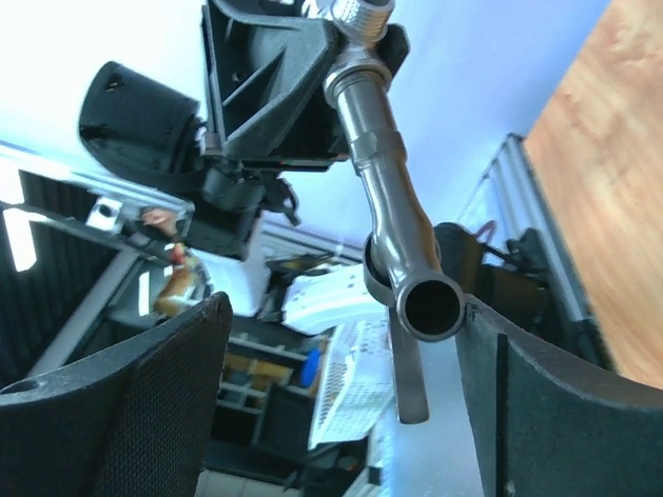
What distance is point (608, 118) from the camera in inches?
16.55

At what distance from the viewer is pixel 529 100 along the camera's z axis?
2.010ft

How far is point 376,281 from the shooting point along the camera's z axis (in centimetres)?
16.4

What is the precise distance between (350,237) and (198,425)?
700 mm

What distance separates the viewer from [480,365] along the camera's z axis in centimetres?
9.3

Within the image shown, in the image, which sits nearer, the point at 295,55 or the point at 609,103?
the point at 295,55

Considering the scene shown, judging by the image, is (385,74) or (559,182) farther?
(559,182)

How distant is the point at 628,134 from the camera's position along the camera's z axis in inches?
15.08

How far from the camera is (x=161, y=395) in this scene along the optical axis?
0.086 meters

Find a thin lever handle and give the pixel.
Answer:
(408, 380)

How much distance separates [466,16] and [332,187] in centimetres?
31.8

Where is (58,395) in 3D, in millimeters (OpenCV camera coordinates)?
(-40, 22, 69)

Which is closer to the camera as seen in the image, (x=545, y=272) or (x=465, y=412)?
(x=465, y=412)

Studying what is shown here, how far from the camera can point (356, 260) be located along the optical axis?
0.813 m

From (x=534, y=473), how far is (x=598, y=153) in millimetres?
441

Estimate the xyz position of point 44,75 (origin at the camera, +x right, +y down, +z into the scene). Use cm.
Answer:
(-41.3, -25.0, 67.7)

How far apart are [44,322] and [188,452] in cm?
440.9

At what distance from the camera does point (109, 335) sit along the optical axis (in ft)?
13.326

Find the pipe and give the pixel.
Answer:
[389,206]
